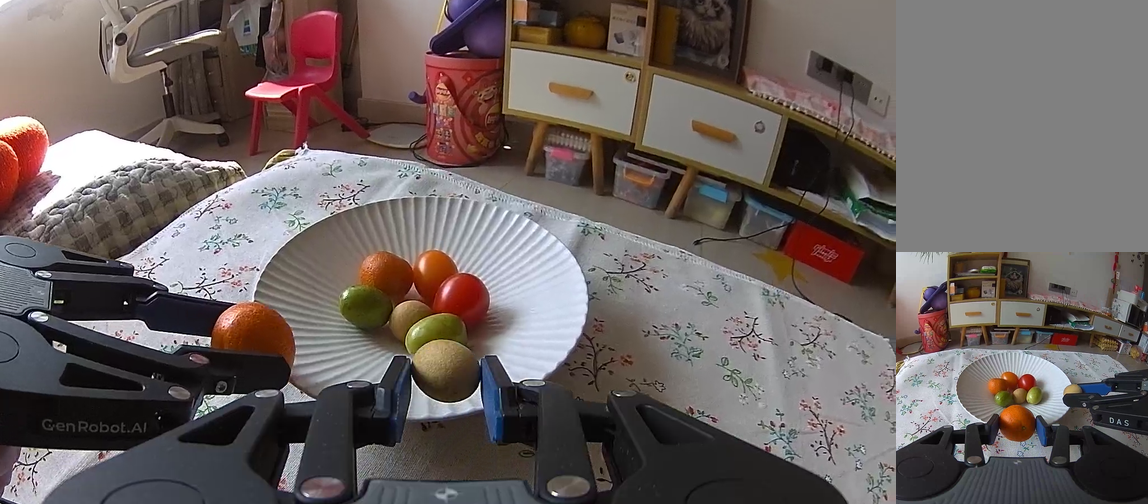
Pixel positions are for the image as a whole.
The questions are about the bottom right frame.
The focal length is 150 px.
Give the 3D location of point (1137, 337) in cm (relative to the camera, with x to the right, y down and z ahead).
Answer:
(160.4, -58.7, 146.9)

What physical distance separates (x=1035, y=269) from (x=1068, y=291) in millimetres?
423

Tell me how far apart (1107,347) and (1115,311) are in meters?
0.474

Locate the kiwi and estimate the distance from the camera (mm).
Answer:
(1072, 390), 185 mm

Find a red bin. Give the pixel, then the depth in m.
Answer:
(934, 329), 0.960 m

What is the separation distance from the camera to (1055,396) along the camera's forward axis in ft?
0.841

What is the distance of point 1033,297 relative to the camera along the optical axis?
3.590 feet

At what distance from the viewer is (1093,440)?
0.073 meters

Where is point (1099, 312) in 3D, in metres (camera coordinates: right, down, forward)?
(0.788, -0.669, 1.214)

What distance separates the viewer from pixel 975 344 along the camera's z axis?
117.8 cm

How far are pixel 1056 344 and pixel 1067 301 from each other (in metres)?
0.446

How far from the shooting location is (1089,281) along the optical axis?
1214 millimetres

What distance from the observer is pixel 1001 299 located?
968 mm

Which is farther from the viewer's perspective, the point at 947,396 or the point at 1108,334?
the point at 1108,334

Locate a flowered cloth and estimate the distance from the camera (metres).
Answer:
(921, 388), 0.258 metres

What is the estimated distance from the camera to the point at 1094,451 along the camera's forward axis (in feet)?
0.199

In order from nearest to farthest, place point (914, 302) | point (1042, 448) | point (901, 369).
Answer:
point (1042, 448)
point (901, 369)
point (914, 302)

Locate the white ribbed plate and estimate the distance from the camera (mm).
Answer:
[981,376], 283 mm

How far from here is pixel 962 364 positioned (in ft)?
1.120

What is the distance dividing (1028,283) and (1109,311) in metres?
0.964

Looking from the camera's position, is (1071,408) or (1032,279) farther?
(1032,279)
